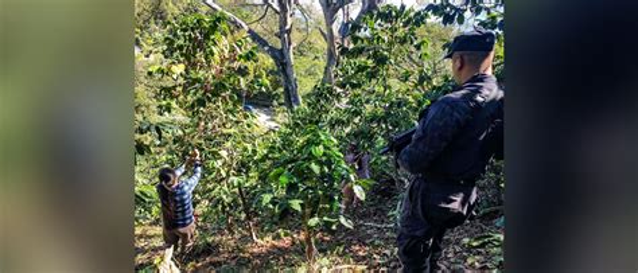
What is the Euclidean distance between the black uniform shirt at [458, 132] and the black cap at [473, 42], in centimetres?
46cm.
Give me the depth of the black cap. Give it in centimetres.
289cm.
